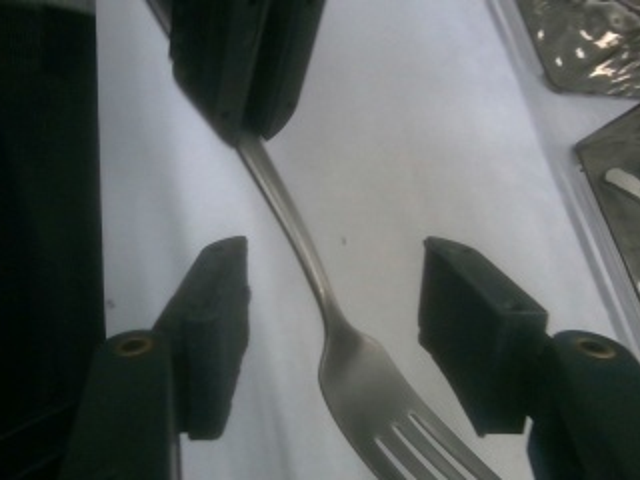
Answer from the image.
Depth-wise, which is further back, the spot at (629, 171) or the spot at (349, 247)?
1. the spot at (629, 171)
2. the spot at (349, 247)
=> 1.
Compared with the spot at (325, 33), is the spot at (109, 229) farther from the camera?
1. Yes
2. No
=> 2.
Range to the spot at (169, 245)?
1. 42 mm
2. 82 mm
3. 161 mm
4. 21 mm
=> 3.
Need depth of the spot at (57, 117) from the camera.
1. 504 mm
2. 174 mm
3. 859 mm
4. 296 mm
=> 2.
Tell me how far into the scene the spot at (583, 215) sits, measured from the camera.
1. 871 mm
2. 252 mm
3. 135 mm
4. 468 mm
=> 2.
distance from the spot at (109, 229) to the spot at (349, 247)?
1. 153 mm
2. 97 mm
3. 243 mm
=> 2.
